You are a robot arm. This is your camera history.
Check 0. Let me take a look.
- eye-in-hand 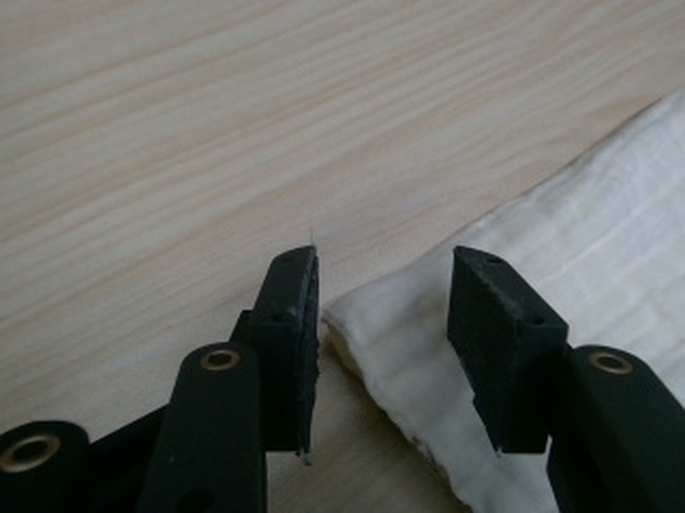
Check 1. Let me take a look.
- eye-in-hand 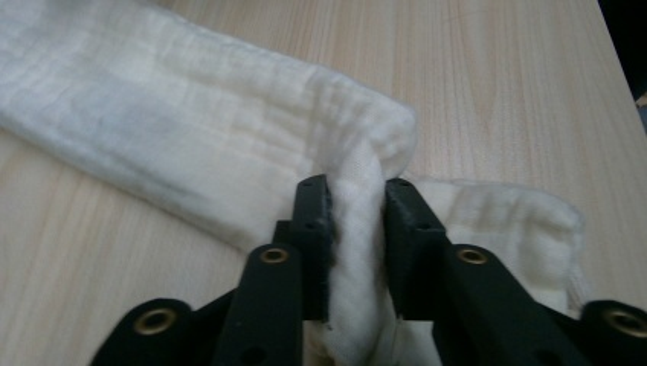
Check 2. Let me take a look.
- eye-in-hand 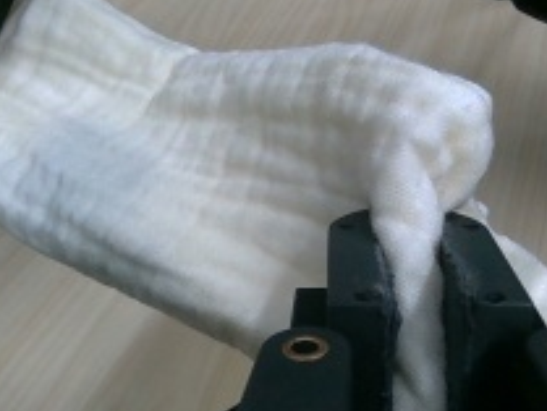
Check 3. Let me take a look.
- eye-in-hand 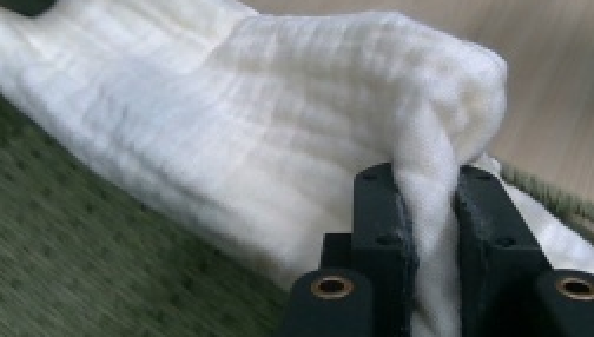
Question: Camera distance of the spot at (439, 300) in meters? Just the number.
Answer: 0.088

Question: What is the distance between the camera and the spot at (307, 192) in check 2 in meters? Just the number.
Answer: 0.120

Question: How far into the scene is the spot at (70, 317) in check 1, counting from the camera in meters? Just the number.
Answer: 0.103

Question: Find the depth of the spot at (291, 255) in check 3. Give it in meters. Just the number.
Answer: 0.102

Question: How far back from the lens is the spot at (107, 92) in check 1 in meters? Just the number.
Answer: 0.125

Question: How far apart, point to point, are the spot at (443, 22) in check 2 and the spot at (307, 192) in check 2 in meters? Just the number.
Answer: 0.377

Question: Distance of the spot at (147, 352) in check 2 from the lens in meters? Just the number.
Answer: 0.286

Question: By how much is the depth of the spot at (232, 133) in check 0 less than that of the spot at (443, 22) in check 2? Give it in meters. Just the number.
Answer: 0.293

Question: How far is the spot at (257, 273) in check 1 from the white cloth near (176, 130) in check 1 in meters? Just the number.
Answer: 0.073

